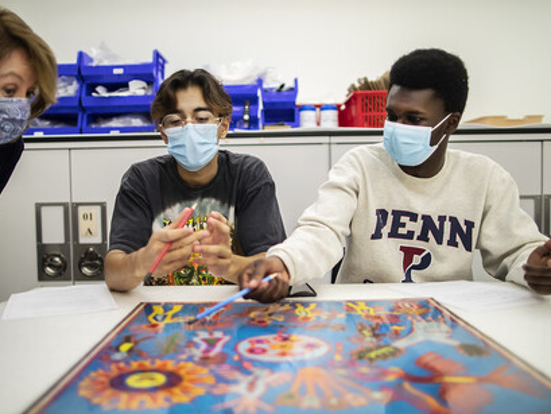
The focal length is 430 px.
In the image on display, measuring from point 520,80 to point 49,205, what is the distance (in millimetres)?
2680

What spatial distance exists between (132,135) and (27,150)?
0.50 m

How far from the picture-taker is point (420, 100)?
3.93 ft

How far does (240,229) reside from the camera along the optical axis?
1.27m

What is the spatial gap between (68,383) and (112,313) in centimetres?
30

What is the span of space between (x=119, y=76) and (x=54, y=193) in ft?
2.11

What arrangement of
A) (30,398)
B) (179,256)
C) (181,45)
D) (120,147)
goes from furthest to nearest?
1. (181,45)
2. (120,147)
3. (179,256)
4. (30,398)

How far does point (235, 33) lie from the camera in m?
2.52

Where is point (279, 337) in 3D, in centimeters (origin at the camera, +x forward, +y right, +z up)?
(66, 1, -20)

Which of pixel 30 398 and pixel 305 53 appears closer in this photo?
pixel 30 398

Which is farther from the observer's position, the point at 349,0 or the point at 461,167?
the point at 349,0

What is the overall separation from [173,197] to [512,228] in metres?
0.95

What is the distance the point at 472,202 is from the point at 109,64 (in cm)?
175

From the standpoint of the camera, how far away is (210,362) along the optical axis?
572 mm

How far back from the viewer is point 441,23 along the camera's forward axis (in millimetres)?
2566

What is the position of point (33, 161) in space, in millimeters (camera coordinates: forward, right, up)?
(2004, -1153, 217)

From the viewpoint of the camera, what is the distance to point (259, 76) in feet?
7.01

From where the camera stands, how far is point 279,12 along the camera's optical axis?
2.52 metres

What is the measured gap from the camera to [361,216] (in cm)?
123

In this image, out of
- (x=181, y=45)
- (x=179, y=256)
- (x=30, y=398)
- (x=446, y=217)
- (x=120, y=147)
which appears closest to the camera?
(x=30, y=398)

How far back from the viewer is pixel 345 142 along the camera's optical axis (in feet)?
6.77

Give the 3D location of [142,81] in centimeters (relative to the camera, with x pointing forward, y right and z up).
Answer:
(208, -65, 61)

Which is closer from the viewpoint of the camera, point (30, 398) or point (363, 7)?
point (30, 398)
